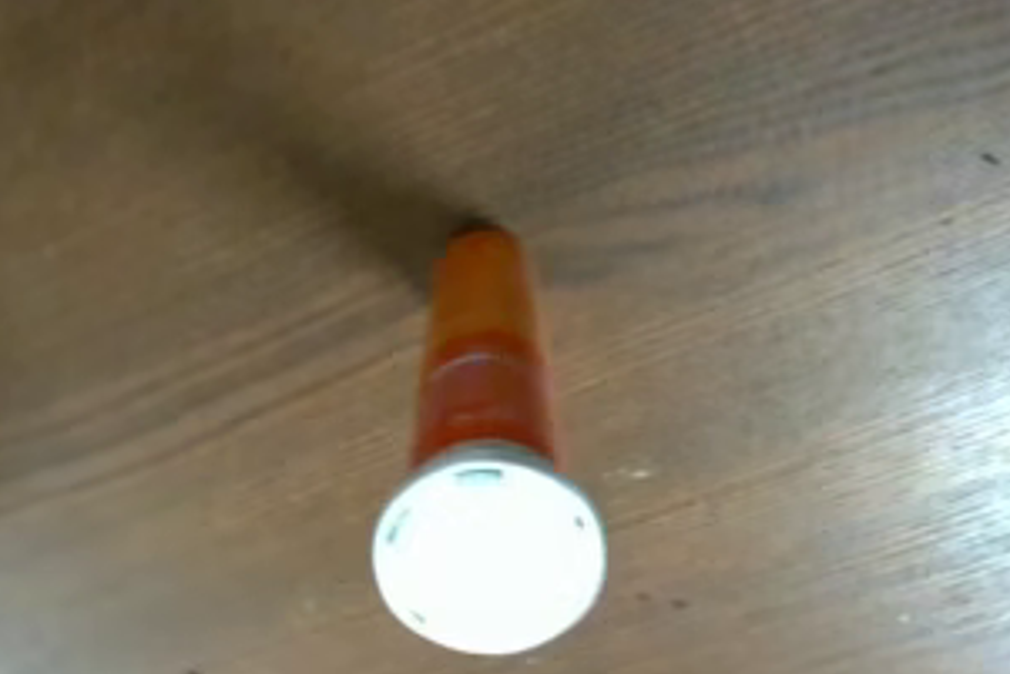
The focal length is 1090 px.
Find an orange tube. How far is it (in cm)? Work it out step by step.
Location: (484, 367)
Edges: (427, 347), (538, 347)
Span in pixels = 538 − 427 = 111 px
True span ≈ 2.2 cm
Distance = focal length × true span / span in pixels = 1090 × 2.2 / 111 = 21.6 cm
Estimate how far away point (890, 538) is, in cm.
31.0
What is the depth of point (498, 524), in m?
0.163
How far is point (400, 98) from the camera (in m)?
0.272
